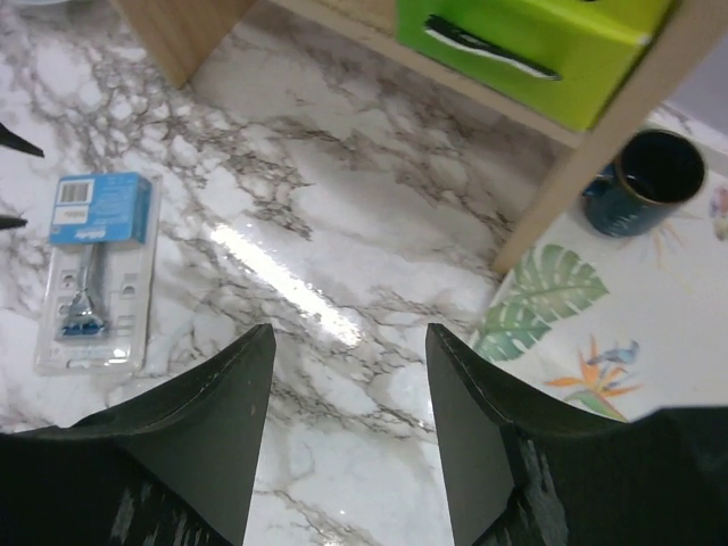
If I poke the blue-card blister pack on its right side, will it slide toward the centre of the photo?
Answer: No.
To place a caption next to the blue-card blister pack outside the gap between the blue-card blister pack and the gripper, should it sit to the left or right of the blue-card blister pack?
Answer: Left.
